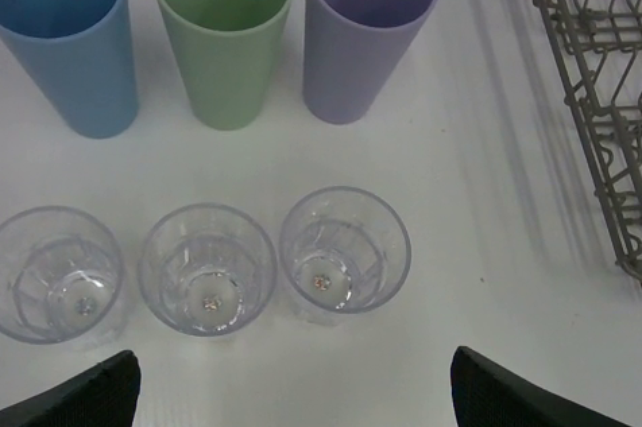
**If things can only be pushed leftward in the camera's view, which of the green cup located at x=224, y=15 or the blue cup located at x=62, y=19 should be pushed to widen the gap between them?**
the blue cup

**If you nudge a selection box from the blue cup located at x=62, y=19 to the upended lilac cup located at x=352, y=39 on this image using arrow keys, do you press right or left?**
right

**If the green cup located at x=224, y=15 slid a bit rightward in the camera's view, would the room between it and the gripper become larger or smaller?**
smaller

